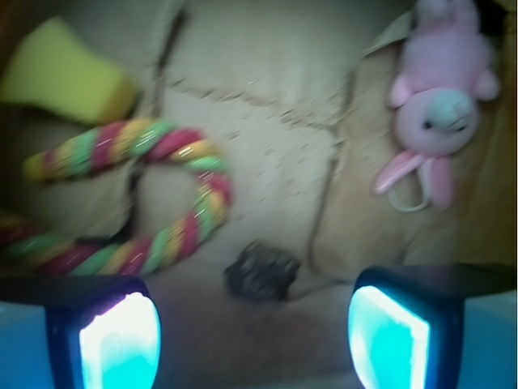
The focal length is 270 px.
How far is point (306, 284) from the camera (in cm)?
16.2
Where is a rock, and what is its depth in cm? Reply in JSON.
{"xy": [261, 272], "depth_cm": 14.8}
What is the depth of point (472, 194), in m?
0.14
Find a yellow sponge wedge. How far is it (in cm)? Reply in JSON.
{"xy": [65, 73], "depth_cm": 11.9}
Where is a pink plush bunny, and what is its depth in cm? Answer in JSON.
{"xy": [441, 105], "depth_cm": 12.1}
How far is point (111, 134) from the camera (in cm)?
12.7
